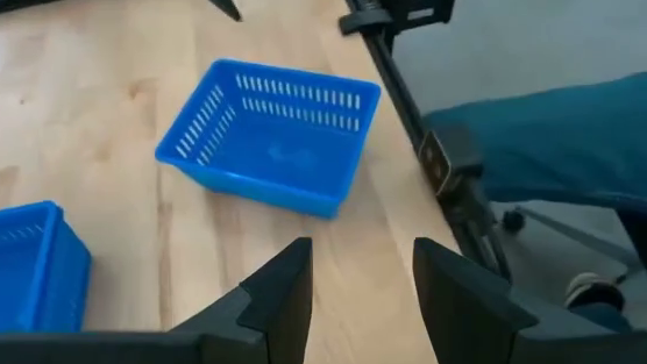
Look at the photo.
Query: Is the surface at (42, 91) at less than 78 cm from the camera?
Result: yes
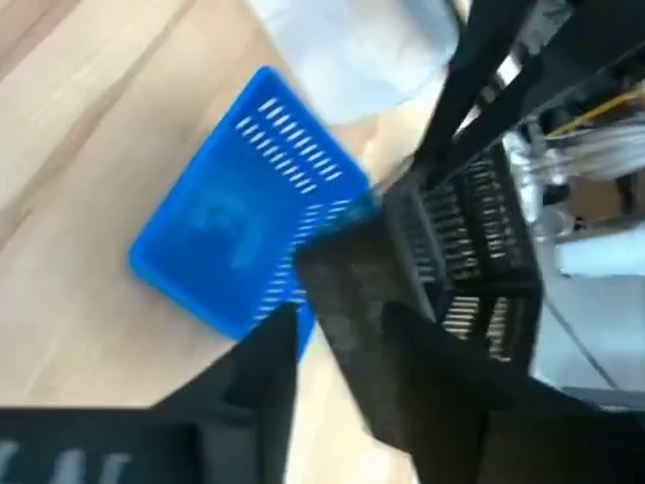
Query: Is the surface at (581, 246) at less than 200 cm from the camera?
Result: no
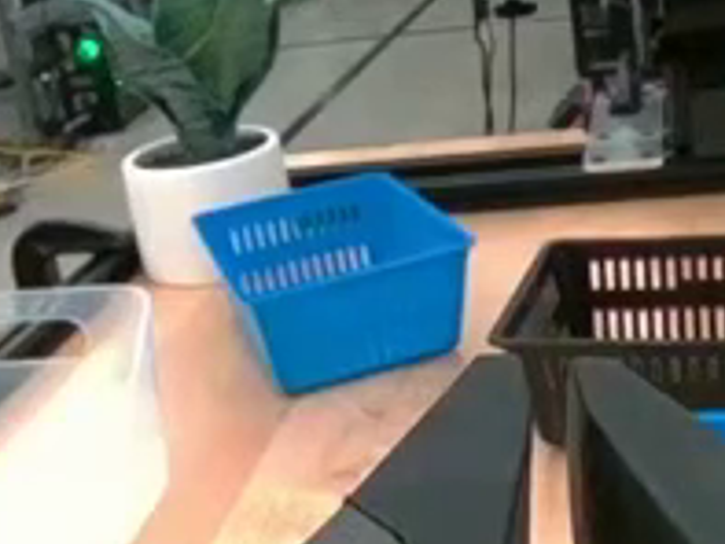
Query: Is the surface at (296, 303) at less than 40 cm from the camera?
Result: no
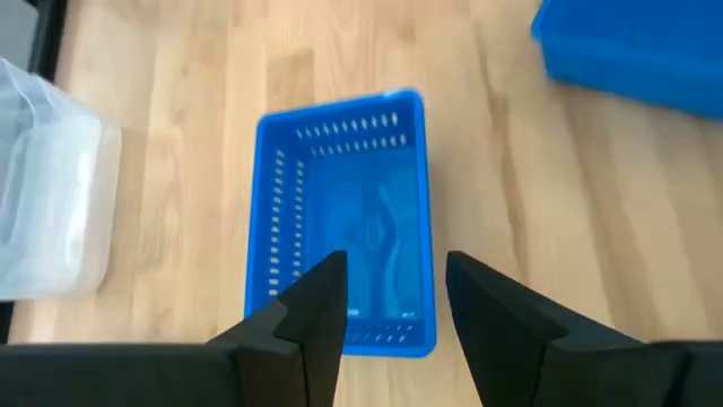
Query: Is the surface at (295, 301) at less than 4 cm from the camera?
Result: no
